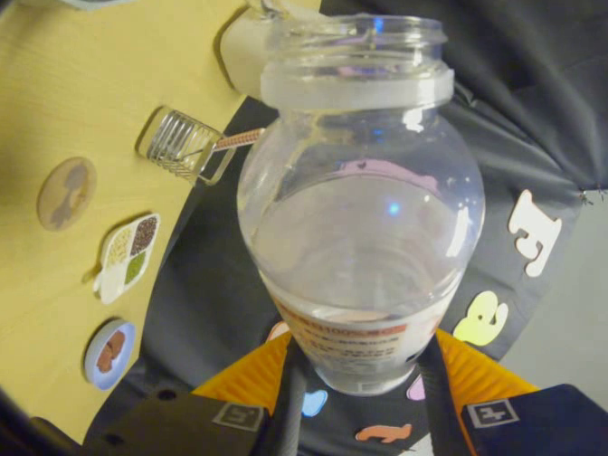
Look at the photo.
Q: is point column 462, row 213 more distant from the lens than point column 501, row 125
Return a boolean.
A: False
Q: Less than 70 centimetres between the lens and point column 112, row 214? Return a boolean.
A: True
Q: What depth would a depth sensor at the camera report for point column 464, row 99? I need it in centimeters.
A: 83.1 centimetres
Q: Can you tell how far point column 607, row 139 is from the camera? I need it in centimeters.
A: 59.0 centimetres
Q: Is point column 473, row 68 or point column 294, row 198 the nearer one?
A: Point column 294, row 198
